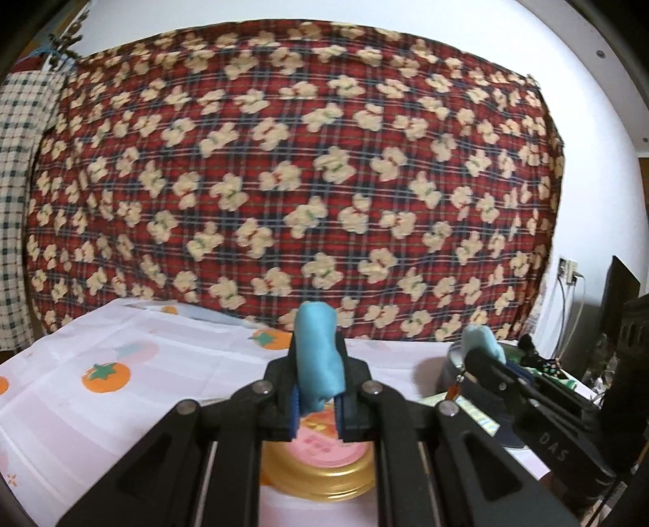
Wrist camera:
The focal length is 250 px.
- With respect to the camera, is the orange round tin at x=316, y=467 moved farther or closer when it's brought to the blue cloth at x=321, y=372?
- Closer
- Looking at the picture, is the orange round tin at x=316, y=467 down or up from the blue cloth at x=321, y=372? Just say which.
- Down
